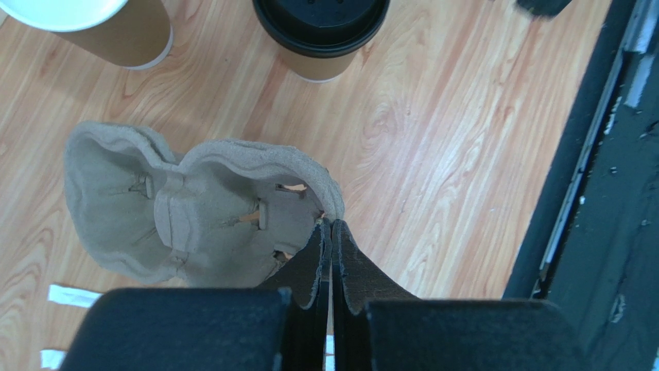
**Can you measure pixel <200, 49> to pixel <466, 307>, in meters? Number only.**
0.317

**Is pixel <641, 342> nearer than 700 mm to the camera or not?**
Yes.

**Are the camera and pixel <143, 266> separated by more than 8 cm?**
Yes.

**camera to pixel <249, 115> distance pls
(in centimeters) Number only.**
29.1

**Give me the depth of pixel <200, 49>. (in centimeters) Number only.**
28.9

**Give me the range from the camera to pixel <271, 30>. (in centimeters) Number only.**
20.5

